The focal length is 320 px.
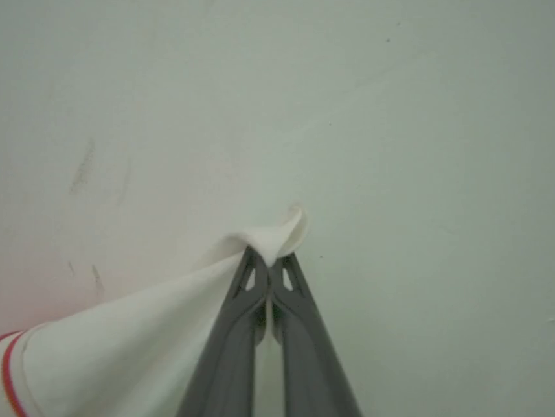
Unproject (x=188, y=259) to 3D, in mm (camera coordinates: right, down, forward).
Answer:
(-39, 23, 139)

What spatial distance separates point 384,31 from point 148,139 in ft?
0.311

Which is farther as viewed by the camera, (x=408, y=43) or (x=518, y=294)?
(x=518, y=294)

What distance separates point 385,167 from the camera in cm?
12.0

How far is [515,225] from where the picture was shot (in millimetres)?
121

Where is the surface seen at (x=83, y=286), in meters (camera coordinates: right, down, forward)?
(-0.093, 0.038, 0.150)

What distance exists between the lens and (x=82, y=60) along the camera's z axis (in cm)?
11.9

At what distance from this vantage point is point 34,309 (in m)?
0.157

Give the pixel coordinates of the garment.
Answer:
(130, 346)

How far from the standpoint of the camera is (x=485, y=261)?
4.98 inches

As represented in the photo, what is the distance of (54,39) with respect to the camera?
0.117m

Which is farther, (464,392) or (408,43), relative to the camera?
(464,392)

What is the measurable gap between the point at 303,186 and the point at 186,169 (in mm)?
47

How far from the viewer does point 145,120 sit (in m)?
0.123

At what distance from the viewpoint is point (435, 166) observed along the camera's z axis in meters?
0.118

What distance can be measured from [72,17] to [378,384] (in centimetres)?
20.0

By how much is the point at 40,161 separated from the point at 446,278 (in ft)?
0.578

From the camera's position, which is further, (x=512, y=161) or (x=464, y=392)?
(x=464, y=392)
